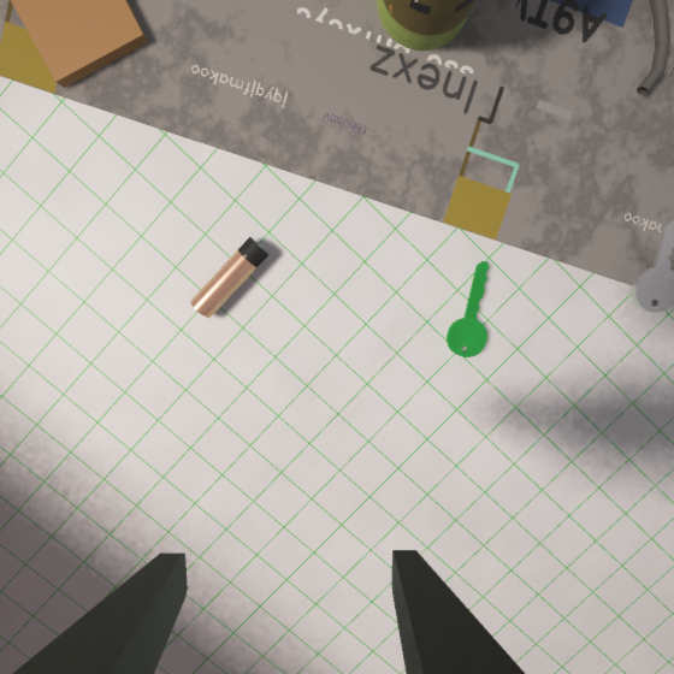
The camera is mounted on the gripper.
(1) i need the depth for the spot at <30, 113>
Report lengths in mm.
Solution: around 230 millimetres
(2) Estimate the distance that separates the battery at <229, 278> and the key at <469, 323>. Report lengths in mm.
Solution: around 140 millimetres
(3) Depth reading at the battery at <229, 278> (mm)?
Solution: around 230 millimetres
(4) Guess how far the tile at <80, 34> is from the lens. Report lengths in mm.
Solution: around 217 millimetres
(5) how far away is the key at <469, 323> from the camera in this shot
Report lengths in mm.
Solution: around 247 millimetres
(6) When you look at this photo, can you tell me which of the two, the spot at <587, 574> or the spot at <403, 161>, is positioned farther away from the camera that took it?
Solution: the spot at <587, 574>
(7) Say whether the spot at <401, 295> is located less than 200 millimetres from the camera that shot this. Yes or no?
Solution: no
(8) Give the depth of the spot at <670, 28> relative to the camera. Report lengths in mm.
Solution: around 229 millimetres
